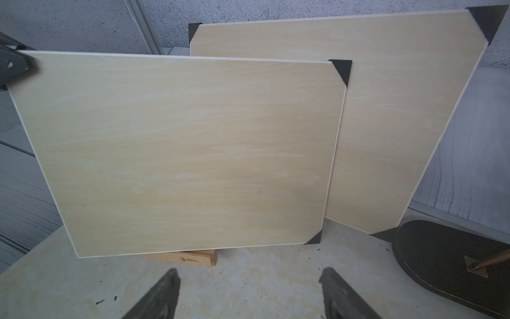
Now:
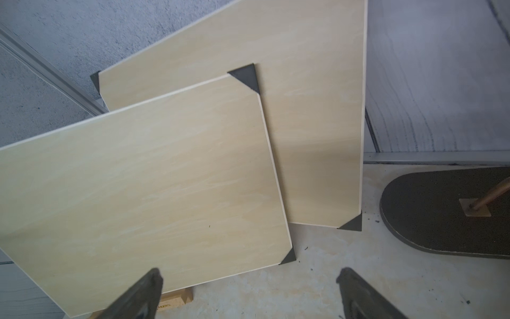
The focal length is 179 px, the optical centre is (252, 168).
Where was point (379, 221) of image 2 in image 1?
[389, 250]
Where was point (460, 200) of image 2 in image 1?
[465, 257]
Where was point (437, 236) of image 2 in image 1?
[439, 278]
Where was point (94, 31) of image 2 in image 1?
out of view
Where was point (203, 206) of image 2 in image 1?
[260, 172]
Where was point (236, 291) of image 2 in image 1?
[243, 263]
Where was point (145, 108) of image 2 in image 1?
[258, 70]
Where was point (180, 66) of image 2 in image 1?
[286, 51]
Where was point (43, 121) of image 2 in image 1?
[113, 45]
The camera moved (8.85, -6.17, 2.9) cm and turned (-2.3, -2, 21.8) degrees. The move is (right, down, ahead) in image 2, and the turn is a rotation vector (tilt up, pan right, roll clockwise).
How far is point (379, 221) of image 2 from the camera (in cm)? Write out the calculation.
Match in image 1: (389, 250)
Lens distortion: small, but non-square pixels can throw off triangulation
Depth ≈ 30.3 cm
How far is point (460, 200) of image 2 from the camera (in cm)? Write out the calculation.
Match in image 1: (465, 257)
Lens distortion: small, but non-square pixels can throw off triangulation
Depth ≈ 26.3 cm
